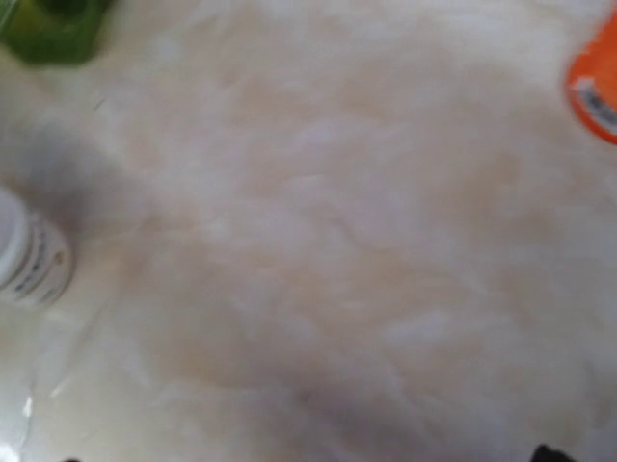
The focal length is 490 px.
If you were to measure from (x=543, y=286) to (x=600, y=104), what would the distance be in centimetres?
7.8

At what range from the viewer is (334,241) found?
0.576 ft

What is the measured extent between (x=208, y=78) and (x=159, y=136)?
0.032 m

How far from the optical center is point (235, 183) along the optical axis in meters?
0.181

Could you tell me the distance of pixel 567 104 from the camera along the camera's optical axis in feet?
0.643

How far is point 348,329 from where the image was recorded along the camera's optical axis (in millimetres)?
166

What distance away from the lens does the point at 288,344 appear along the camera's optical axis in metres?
0.164

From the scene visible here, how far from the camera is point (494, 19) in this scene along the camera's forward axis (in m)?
0.209

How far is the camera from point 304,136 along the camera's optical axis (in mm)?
188

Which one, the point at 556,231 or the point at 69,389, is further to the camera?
the point at 556,231

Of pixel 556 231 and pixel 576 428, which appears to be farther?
pixel 556 231

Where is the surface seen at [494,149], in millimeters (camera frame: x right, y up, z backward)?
(76, 33, -188)

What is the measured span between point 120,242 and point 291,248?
2.48 inches

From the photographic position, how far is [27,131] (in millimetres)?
187

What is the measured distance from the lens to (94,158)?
18.4 cm

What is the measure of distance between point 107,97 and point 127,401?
0.121m

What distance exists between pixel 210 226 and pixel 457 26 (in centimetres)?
14.1

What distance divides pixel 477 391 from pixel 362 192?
8.2 centimetres

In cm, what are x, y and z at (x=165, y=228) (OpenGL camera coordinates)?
(-5.0, 0.1, -17.6)

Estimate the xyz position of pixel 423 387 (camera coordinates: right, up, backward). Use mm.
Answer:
(41, -53, -160)

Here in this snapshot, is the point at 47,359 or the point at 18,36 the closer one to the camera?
the point at 47,359
